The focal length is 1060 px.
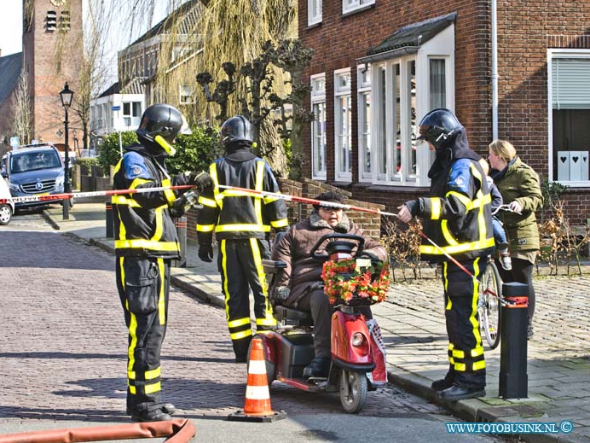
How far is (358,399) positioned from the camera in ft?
24.2

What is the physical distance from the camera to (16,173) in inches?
1525

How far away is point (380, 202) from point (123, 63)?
19.7 feet

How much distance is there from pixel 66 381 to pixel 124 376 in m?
0.49

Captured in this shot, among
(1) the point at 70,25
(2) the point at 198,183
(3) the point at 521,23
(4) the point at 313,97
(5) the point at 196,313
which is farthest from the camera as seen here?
(4) the point at 313,97

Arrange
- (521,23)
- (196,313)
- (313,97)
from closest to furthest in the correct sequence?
(196,313) → (521,23) → (313,97)

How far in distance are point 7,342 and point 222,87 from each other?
31.2ft

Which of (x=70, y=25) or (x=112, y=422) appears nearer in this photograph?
(x=112, y=422)

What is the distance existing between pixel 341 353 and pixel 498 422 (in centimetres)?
120

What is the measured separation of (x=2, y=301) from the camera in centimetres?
1405

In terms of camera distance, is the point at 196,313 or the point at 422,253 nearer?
the point at 422,253

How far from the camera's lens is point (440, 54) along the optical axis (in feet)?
59.1

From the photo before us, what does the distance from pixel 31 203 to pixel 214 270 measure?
20691 mm

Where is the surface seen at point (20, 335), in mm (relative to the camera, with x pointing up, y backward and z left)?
(-1197, -11244, 2902)

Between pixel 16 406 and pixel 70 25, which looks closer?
pixel 16 406

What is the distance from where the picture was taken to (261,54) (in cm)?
2023

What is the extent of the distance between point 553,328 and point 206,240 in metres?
3.71

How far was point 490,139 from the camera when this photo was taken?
17239 mm

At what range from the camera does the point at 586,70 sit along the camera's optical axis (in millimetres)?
17685

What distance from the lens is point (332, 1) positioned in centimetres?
2352

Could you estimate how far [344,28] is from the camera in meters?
22.8

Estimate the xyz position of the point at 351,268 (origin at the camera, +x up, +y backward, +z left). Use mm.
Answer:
(-336, -7597, -406)

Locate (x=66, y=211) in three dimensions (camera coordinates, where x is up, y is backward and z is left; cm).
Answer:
(31, -3229, 694)
